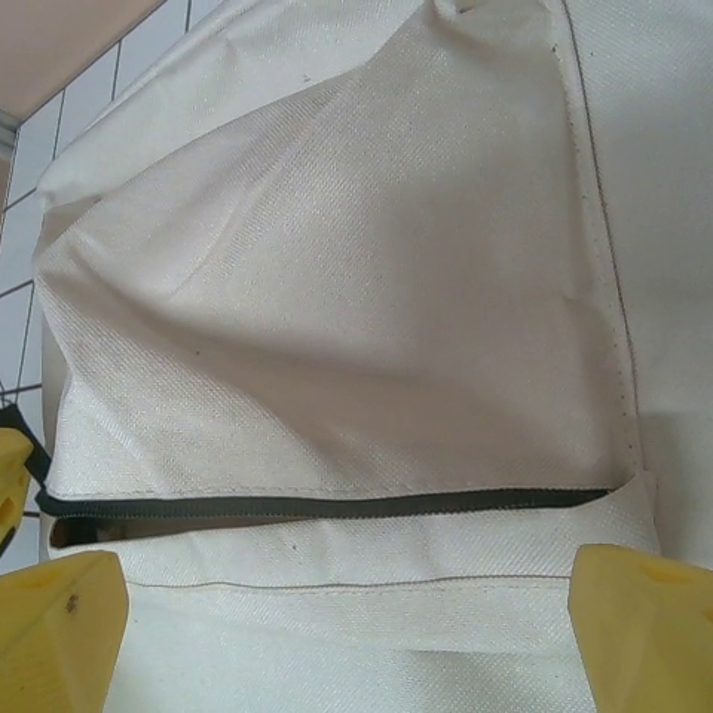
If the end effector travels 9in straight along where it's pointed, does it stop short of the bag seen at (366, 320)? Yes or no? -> No.
